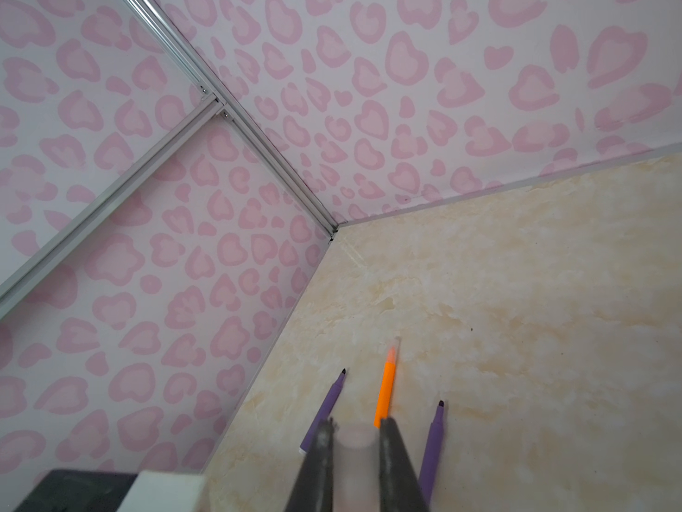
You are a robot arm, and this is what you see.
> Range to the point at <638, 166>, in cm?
approx. 39.1 centimetres
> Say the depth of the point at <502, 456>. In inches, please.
approx. 11.7 inches
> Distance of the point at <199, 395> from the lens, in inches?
approx. 26.0 inches
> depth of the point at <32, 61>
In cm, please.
approx. 52.8 centimetres
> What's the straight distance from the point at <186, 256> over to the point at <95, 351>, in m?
approx. 0.213 metres
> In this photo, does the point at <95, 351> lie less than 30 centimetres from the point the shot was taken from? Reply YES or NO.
NO
